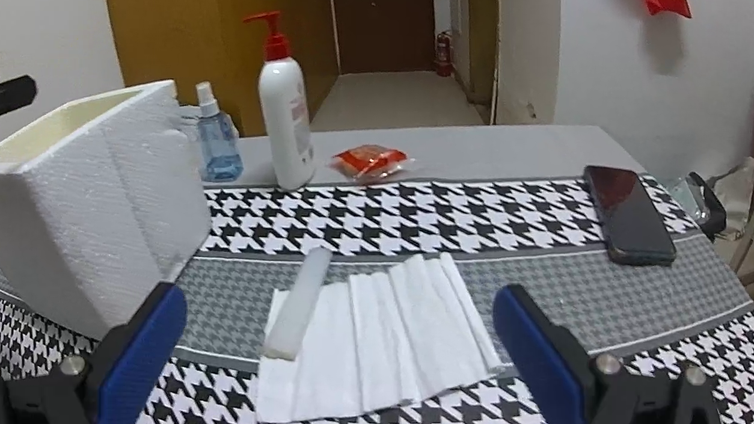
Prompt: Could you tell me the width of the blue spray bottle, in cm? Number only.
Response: 4.7

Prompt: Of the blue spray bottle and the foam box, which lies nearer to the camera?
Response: foam box

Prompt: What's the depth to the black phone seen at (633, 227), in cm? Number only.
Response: 27.0

